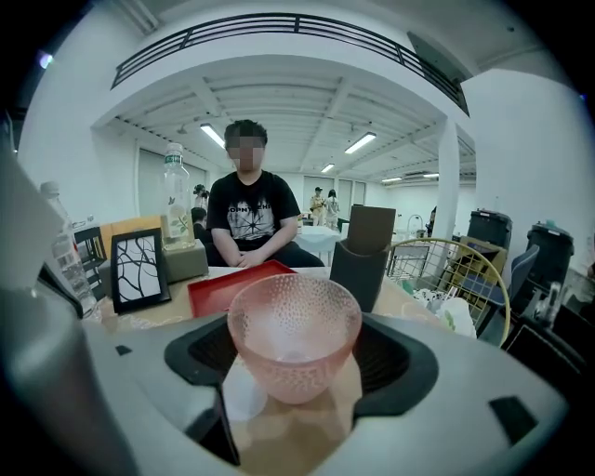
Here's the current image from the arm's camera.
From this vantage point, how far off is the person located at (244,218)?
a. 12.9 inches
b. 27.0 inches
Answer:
b
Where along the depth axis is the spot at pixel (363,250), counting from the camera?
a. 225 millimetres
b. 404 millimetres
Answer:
a
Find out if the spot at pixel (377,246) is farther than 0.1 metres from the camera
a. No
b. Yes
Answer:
b
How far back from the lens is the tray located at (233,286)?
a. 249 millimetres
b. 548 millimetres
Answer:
a
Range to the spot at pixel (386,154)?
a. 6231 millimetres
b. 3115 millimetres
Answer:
b
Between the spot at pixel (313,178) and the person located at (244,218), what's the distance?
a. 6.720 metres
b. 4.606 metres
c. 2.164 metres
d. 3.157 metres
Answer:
b
